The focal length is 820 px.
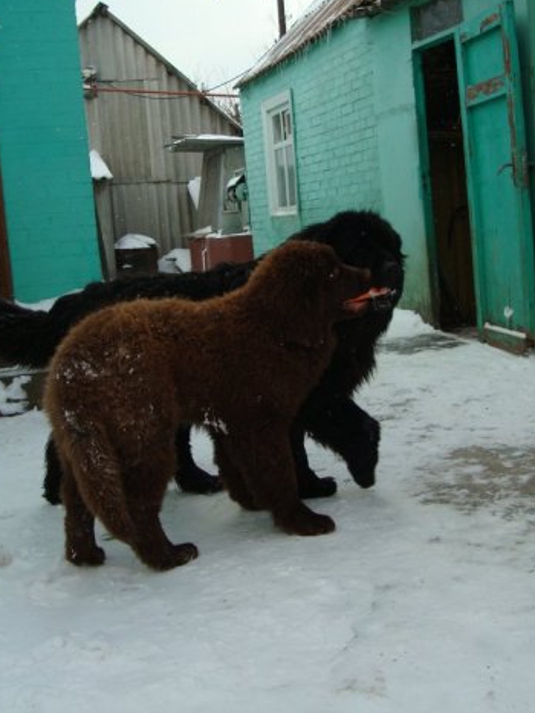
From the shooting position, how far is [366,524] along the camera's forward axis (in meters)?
3.51

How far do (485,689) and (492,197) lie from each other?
18.4ft

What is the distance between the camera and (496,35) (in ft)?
21.7

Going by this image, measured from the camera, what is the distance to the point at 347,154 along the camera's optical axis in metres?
10.2

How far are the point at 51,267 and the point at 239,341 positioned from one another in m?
4.57

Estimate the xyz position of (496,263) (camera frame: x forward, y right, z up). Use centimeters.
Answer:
(717, 204, 83)

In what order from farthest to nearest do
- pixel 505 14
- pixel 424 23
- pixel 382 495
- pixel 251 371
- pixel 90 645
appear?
pixel 424 23
pixel 505 14
pixel 382 495
pixel 251 371
pixel 90 645

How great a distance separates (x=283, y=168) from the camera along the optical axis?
1278 centimetres

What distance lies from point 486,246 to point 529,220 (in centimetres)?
77

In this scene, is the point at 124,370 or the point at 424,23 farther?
the point at 424,23

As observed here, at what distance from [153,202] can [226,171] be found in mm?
3991

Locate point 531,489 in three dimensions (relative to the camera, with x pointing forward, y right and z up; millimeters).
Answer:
(3781, 1227, -619)

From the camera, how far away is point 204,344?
3225 mm

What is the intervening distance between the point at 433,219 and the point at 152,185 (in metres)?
14.1

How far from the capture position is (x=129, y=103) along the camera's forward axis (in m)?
21.6

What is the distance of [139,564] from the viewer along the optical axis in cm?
331

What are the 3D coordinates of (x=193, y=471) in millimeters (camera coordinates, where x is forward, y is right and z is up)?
(4331, -388, -601)

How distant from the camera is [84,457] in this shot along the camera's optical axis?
2.98m

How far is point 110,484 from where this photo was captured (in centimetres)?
298

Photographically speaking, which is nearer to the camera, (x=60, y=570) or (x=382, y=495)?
(x=60, y=570)

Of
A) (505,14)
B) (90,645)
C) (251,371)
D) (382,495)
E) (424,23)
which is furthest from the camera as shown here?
(424,23)

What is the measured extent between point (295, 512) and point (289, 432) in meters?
0.44
